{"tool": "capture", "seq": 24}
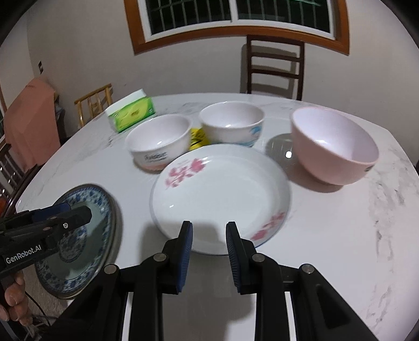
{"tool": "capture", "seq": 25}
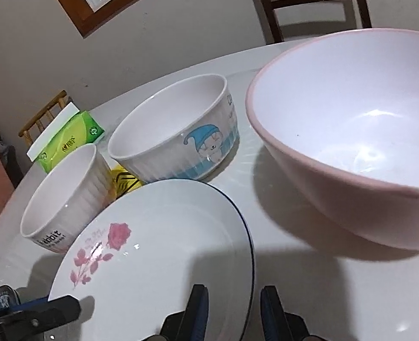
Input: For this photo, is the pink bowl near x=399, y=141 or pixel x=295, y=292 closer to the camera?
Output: Pixel x=295, y=292.
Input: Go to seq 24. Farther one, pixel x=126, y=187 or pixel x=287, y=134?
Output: Pixel x=287, y=134.
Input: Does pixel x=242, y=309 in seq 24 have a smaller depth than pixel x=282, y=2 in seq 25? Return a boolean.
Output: True
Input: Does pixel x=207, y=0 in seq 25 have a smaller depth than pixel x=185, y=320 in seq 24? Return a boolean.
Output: False
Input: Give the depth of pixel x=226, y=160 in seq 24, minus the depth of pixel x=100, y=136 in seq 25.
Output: -8.6 inches.
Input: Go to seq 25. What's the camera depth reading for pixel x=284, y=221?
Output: 6.2 inches.
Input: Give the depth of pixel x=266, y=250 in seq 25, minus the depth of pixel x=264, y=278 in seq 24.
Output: 3.6 inches.
